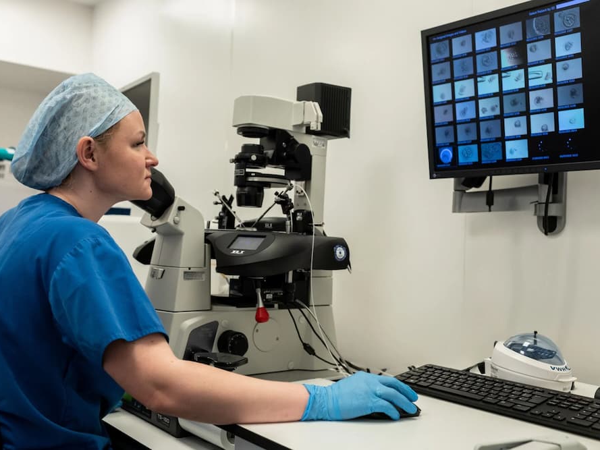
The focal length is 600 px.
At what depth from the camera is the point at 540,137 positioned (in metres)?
1.36

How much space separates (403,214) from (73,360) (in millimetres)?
1152

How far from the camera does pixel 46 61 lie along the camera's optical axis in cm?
382

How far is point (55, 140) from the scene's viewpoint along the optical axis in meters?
1.07

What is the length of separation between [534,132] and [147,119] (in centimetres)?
133

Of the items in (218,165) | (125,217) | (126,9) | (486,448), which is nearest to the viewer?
(486,448)

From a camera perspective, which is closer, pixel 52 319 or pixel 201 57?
pixel 52 319

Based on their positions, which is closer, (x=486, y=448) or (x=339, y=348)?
(x=486, y=448)

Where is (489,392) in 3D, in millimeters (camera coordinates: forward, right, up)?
(1123, 356, -315)

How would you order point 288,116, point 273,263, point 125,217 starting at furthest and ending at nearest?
point 125,217
point 288,116
point 273,263

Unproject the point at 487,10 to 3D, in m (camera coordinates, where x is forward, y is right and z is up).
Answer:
(1.63, 0.51, 0.59)

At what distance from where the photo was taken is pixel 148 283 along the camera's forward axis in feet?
4.65

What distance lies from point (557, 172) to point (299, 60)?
1225 mm

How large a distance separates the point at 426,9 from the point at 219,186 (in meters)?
1.40

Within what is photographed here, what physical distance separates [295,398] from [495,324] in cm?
81

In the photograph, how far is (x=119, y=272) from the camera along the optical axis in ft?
3.10

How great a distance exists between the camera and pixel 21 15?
371cm

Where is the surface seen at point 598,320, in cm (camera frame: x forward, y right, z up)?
(139, 70, -22)

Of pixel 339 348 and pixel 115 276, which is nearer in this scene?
pixel 115 276

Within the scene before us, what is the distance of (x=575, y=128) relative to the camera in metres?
1.29

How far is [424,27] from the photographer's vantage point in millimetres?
1829

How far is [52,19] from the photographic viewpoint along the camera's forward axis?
3.85m

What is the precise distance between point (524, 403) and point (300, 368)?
0.57 metres
